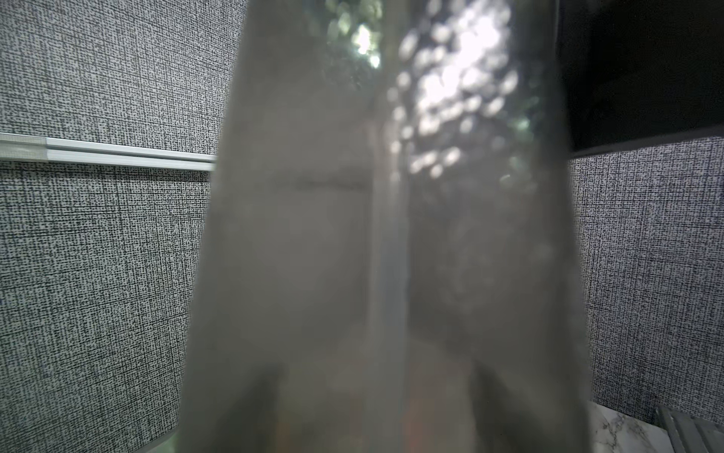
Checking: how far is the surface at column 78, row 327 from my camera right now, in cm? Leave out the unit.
37.7
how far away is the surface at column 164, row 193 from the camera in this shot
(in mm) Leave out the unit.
443
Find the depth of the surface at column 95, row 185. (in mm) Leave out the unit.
378
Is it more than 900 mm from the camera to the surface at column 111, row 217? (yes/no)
No.
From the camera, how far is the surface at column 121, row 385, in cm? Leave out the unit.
41.9
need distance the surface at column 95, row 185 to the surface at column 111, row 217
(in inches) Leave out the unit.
1.9
